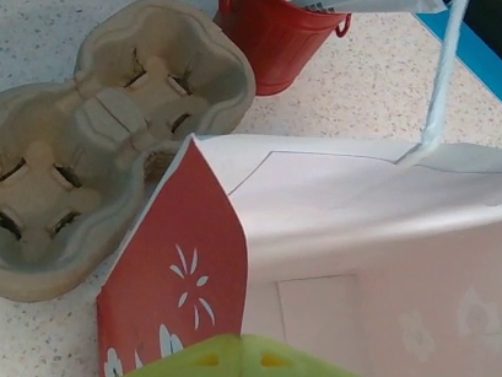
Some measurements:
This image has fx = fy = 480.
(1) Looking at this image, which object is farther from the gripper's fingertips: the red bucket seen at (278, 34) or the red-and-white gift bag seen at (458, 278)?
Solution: the red bucket
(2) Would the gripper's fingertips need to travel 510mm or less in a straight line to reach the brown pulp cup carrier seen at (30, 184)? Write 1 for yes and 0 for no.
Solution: 1
